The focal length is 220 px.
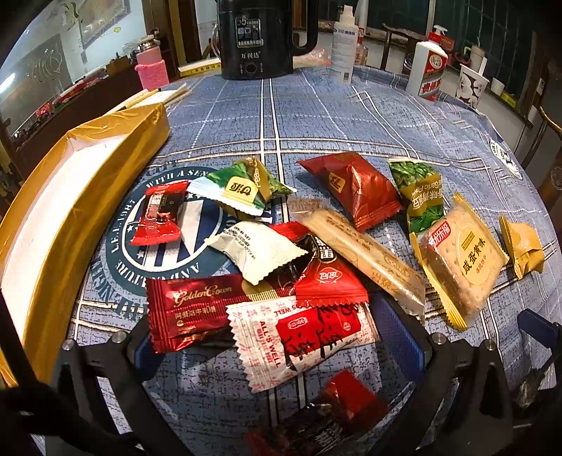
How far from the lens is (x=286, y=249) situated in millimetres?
102

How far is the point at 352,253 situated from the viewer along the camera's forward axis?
0.104 m

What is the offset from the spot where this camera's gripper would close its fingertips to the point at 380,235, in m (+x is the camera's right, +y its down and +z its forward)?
(0.069, -0.032, 0.004)

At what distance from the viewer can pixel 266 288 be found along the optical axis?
96mm

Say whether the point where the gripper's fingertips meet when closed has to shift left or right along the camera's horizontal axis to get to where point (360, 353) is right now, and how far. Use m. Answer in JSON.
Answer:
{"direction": "right", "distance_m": 0.042}

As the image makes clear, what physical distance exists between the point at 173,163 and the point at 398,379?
241mm

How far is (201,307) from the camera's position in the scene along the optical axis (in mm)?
83

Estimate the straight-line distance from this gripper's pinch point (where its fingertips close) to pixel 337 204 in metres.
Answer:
0.071

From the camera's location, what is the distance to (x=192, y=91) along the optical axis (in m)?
0.317

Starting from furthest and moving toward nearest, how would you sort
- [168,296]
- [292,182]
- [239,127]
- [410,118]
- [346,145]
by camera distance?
[410,118]
[239,127]
[346,145]
[292,182]
[168,296]

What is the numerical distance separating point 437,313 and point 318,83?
384 millimetres

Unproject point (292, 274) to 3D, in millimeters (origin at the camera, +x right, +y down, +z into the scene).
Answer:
(6, 20, 101)

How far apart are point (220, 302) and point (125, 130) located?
0.268 meters

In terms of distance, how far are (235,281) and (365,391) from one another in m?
0.082

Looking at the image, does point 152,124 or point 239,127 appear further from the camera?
point 239,127

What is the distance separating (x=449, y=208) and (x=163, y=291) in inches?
8.67

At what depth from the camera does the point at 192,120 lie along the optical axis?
0.236m

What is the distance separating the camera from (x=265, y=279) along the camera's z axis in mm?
99

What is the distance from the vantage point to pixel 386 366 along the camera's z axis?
0.088m

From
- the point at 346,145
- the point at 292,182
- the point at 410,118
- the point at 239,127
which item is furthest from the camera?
the point at 410,118

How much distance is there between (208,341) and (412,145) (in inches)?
10.98

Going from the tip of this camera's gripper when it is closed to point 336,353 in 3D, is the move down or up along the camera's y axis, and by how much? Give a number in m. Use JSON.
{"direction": "down", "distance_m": 0.027}

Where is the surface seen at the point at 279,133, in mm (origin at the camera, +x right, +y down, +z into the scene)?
(1, -101, 206)

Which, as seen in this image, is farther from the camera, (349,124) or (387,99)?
(387,99)

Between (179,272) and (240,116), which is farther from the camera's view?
(240,116)

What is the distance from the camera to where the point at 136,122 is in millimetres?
200

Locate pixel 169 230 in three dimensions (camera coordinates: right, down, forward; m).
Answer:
(-0.069, 0.000, 0.124)
